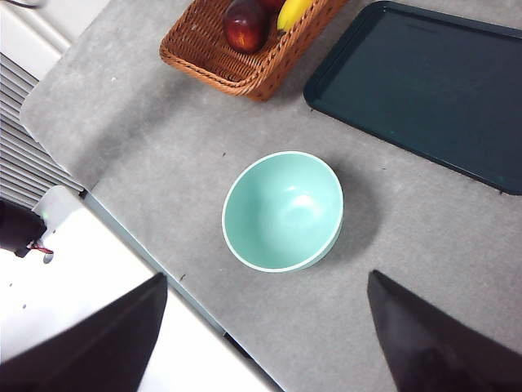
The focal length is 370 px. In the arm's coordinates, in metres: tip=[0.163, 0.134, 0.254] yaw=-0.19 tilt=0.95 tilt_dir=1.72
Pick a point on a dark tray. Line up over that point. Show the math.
Dark tray: pixel (432, 91)
Spot straight below the gripper: (381, 354)
Gap right in the image ≈ 0.089 m
Gap up in the image ≈ 0.249 m
Image right, in the arm's axes = (cos(yaw), sin(yaw)) = (cos(-0.19), sin(-0.19)) = (0.982, -0.189)
Image up, in the arm's axes = (-sin(yaw), cos(yaw)) = (0.189, 0.982)
Move = gap right * image right + gap up * image up = 0.089 * (0.982, -0.189) + 0.249 * (0.189, 0.982) = (0.134, 0.228) m
New position = tip + move = (0.163, 0.134) + (0.134, 0.228) = (0.297, 0.362) m
Length of the move = sqrt(0.134^2 + 0.228^2) = 0.264 m
Already lined up (within 0.02 m)? 0.264 >= 0.02, so no
